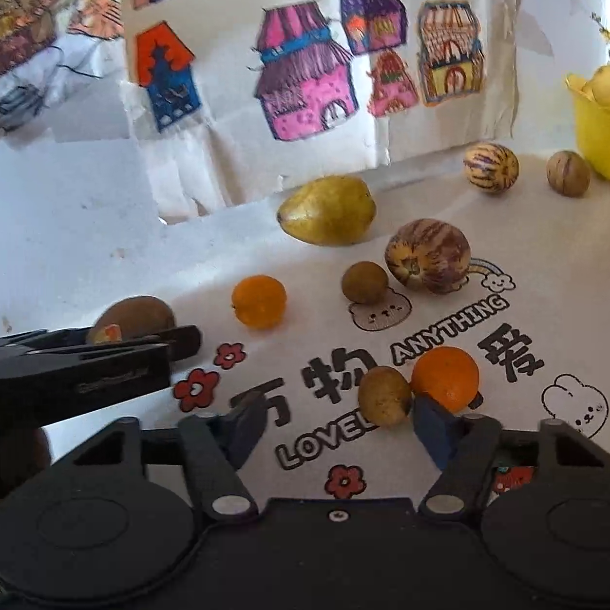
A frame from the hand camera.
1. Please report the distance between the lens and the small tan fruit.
16.2 cm.
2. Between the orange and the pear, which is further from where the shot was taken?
The pear.
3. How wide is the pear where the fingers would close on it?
5.1 cm.
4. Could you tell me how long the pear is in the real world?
7.3 cm.
